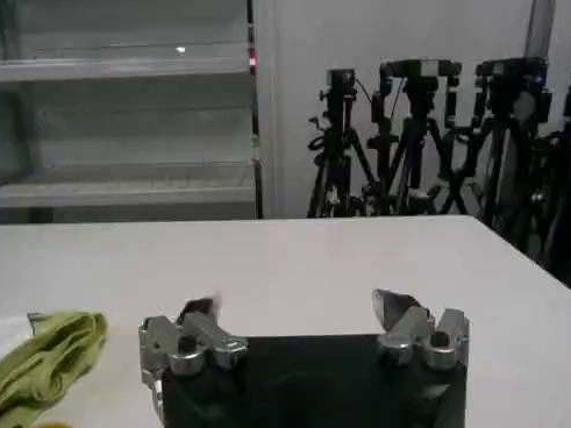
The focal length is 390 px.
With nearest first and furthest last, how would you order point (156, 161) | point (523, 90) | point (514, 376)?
point (514, 376)
point (523, 90)
point (156, 161)

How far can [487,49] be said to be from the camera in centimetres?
154.9

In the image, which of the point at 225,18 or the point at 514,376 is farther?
the point at 225,18

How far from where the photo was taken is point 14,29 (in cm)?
140.9

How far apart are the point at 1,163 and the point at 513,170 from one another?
1.75 m

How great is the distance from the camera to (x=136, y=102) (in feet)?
4.75

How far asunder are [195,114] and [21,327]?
116.2 cm

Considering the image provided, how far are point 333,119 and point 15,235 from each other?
890mm

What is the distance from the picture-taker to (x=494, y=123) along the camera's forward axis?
1.24 m

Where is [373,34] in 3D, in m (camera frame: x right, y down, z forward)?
(0.351, -0.711, 1.528)

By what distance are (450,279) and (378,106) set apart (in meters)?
0.83

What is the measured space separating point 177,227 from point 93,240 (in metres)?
0.14

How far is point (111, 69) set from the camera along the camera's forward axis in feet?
3.52

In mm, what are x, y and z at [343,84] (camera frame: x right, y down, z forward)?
(161, -358, 1069)

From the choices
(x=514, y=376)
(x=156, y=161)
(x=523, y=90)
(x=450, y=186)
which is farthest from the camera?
(x=156, y=161)

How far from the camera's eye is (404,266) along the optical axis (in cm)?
50.7

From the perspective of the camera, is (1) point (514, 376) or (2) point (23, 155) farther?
(2) point (23, 155)

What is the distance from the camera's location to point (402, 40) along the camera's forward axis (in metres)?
1.54

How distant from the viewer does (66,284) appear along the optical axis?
494 millimetres

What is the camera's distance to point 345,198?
1164mm

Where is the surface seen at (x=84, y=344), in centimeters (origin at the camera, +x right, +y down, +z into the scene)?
(-18.6, 12.1, 35.5)

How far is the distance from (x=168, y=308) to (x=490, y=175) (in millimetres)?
1161
